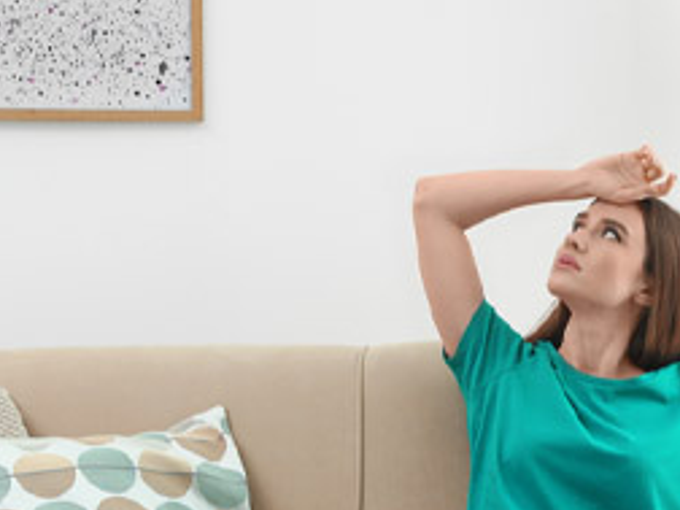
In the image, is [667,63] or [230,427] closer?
[230,427]

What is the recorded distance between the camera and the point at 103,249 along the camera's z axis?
2.89m

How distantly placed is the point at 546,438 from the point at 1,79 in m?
1.37

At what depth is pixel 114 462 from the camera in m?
2.23

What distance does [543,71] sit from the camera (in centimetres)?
308

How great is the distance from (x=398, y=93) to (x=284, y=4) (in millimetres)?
288

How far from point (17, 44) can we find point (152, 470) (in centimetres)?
103

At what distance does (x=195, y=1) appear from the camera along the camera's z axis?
2.94 m

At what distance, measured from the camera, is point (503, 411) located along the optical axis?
2.11m

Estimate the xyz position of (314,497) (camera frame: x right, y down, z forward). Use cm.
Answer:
(-4, 37, 232)

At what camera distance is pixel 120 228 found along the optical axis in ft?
9.52

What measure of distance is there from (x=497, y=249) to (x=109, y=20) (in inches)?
35.1

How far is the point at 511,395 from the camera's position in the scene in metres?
2.12

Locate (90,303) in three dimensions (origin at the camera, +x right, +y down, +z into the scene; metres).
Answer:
(-0.48, 0.09, 2.88)

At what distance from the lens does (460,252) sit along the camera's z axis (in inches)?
88.0

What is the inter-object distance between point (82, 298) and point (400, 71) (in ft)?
2.56

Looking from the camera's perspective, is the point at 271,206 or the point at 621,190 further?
the point at 271,206

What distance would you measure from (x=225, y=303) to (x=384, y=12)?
67cm

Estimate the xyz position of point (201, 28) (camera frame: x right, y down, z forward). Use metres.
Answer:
(-0.27, -0.45, 2.94)

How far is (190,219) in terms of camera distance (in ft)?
9.60

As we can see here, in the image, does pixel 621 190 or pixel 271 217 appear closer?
pixel 621 190
